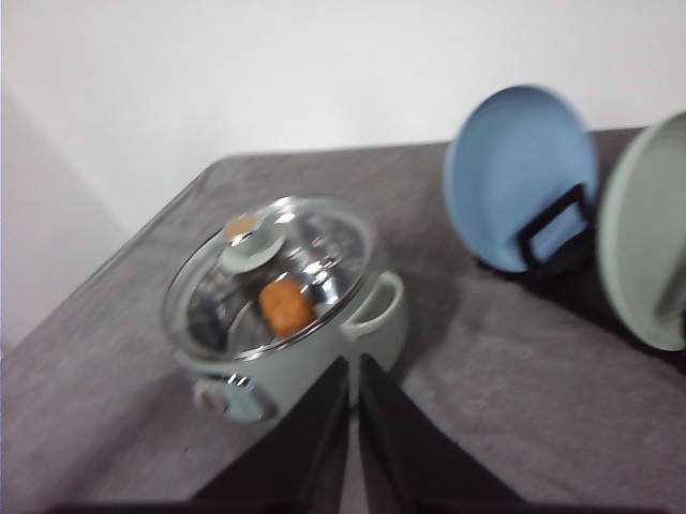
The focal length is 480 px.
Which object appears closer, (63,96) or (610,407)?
(610,407)

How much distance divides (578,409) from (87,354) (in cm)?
67.6

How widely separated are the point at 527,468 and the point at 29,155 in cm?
150.8

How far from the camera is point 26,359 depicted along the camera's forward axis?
786 mm

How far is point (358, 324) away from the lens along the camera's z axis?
42.8 cm

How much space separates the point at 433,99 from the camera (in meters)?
0.816

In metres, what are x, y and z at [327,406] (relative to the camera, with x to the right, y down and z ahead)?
(-0.005, 0.030, 0.096)

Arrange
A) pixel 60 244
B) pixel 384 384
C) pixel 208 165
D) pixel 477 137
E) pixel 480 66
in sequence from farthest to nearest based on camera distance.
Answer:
pixel 60 244 > pixel 208 165 > pixel 480 66 > pixel 477 137 > pixel 384 384

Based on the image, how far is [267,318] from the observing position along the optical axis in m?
0.524

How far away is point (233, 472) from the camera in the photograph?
2.91 inches

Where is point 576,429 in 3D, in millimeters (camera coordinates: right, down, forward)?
(191, 149, 415)

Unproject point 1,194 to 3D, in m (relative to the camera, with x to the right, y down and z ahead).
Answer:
(-0.954, -0.167, 1.322)

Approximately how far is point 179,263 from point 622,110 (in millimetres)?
735

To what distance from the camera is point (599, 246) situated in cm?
37.1

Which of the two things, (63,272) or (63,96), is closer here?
(63,96)

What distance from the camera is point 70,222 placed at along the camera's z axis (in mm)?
1487

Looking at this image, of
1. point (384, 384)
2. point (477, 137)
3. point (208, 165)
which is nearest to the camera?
point (384, 384)

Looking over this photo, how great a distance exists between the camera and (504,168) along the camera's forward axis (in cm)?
53.4

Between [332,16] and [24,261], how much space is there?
1150mm

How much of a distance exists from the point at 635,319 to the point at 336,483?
14.51 inches

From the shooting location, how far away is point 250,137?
1077 millimetres

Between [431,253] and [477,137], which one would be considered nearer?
[477,137]

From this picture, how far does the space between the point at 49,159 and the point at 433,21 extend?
1224 millimetres
